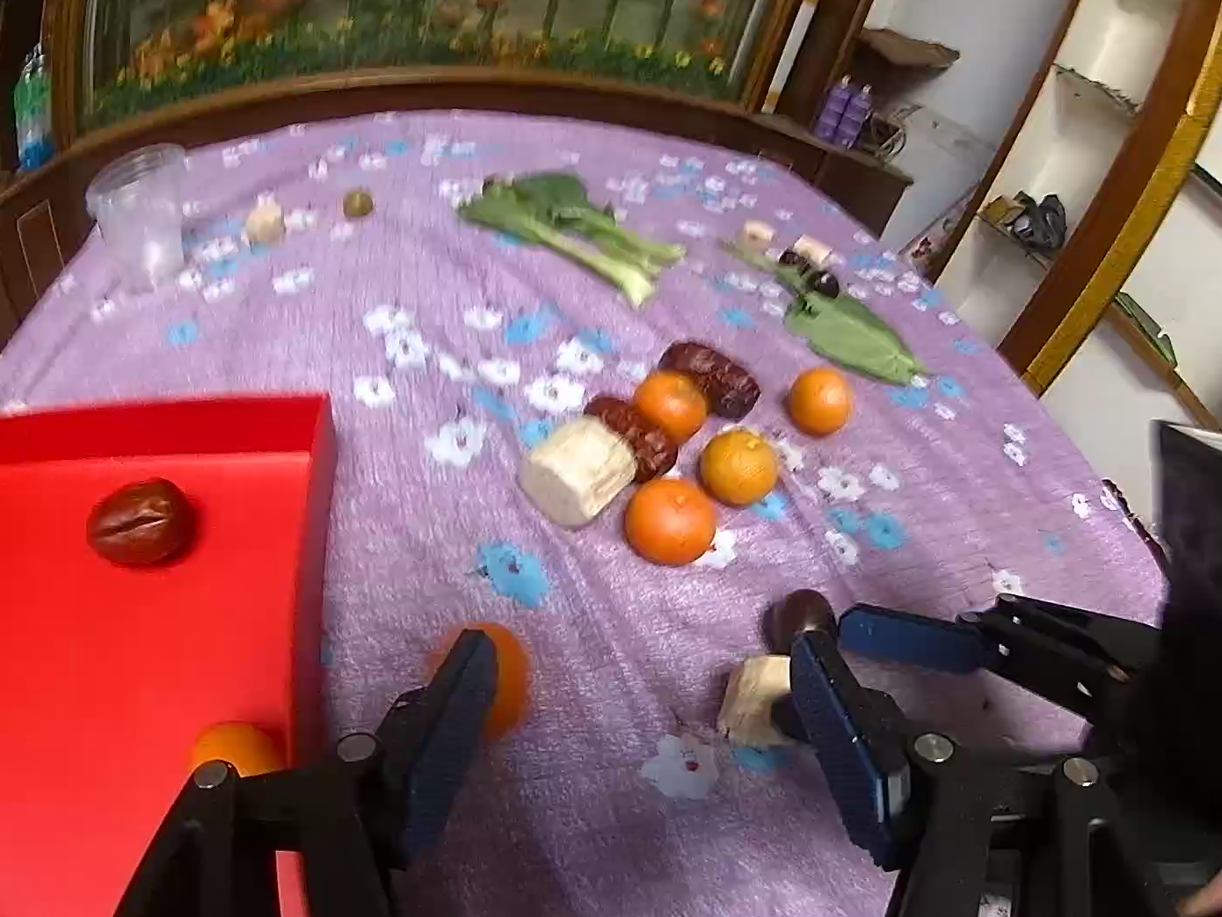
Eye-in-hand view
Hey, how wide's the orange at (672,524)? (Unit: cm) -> About 3.4 centimetres across.
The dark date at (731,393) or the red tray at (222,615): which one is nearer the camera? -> The nearer one is the red tray.
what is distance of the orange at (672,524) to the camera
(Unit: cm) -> Roughly 19.5 centimetres from the viewpoint.
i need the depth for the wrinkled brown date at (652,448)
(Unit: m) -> Close to 0.216 metres.
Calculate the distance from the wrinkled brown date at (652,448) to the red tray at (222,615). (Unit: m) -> It comes to 0.177 metres.
